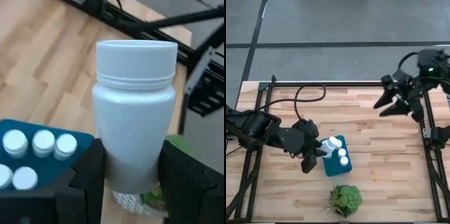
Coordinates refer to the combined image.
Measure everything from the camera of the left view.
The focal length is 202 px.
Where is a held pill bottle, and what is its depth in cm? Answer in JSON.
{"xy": [135, 118], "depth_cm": 8.0}
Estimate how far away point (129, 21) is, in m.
0.646
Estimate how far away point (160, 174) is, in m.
0.096
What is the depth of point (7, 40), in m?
0.491
